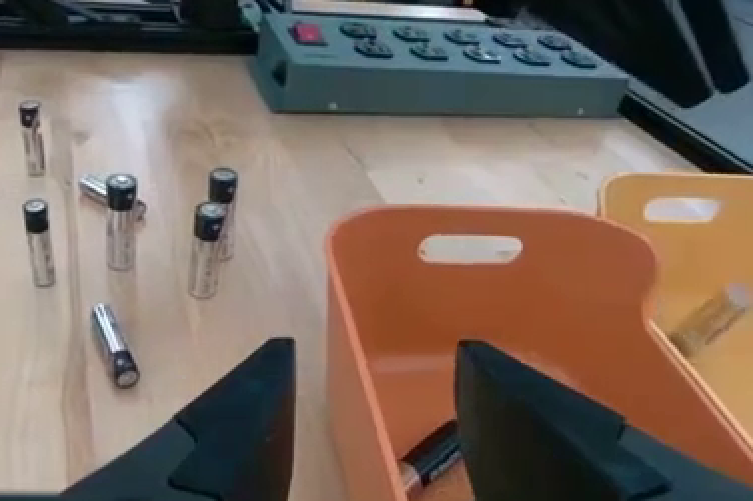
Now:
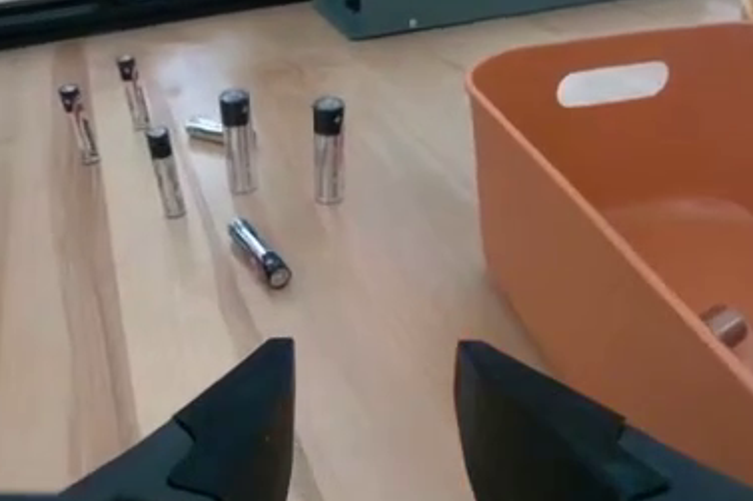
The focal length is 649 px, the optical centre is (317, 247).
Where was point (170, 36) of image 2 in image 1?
[94, 68]
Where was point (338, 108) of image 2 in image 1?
[218, 214]
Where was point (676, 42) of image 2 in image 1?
[532, 224]
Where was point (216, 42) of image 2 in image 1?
[139, 85]
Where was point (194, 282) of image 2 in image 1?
[44, 365]
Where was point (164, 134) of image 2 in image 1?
[43, 208]
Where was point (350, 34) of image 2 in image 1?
[271, 105]
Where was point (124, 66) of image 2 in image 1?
[26, 113]
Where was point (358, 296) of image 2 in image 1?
hidden
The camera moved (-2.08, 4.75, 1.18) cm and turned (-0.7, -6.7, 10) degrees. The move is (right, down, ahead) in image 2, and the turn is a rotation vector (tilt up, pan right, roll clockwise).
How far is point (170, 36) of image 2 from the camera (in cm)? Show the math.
Same point in image 1: (94, 68)
Lens distortion: small
Corrected for the turn = (94, 68) rotated by (0.7, 6.7, -10) degrees = (148, 100)
Shift in y = 100 - 36 = 64 px
Pixels from centre = 100 - 247 = -147 px
Depth = (focal length · move down - pixels from centre · move ahead) / shift = (649 · 4.75 - (-147) · 1.18) / 64 = (3082.75 - (-173.46)) / 64 = 3256.21 / 64 = 50.9 cm
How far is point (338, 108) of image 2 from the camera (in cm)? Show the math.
Same point in image 1: (218, 214)
Lens distortion: small
Corrected for the turn = (218, 214) rotated by (0.7, 6.7, -10) degrees = (289, 217)
Shift in y = 217 - 108 = 109 px
Pixels from centre = 217 - 247 = -30 px
Depth = (focal length · move down - pixels from centre · move ahead) / shift = (649 · 4.75 - (-30) · 1.18) / 109 = (3082.75 - (-35.4)) / 109 = 3118.15 / 109 = 28.6 cm
